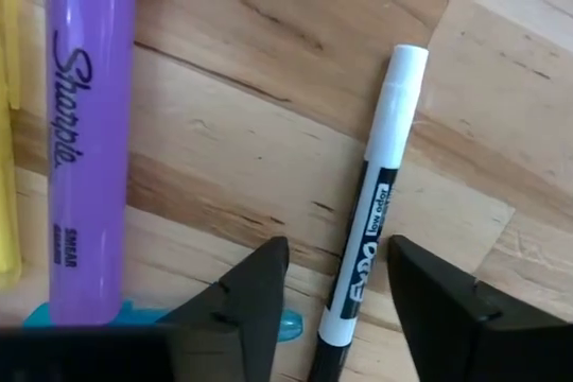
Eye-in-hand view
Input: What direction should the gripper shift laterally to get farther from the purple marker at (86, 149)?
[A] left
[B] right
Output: [B]
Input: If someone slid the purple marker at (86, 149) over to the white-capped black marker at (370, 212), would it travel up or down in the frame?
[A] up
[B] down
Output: [B]
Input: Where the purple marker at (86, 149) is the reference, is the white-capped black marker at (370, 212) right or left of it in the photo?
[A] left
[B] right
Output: [B]
